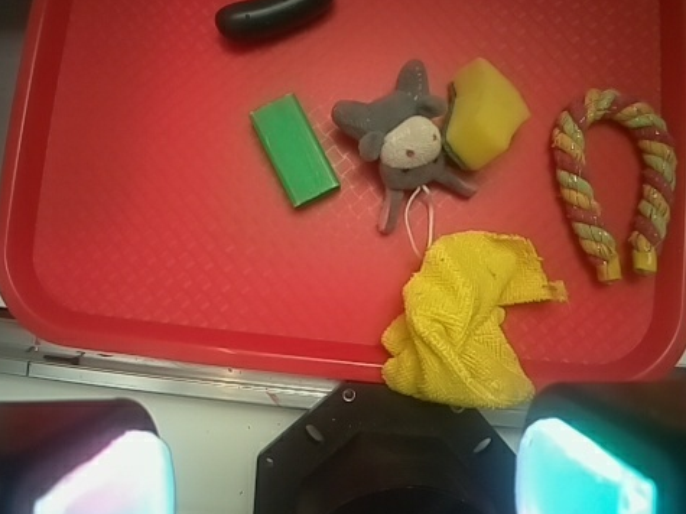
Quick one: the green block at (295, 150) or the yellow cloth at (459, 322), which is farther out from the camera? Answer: green block
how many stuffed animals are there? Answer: there's just one stuffed animal.
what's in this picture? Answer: a red tray holding a few small things, including a grey stuffed toy, a green block, a yellow cloth and a twisted rope-like piece, seen from a gripper's camera.
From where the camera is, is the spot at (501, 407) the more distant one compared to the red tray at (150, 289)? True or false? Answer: false
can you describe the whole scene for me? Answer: a red tray with a textured surface takes up most of the view, with a handful of objects spread over it. there's a grey plush toy near the middle, next to a yellow chunk, with a green block, a dark rounded object, a colourful twisted loop and a crumpled yellow cloth around it. the dark parts of a gripper show along the bottom, with bright glowing patches on both sides.
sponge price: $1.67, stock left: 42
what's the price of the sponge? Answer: the sponge costs $1.67.
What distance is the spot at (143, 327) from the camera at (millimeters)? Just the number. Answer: 276
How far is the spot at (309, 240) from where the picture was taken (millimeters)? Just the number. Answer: 282
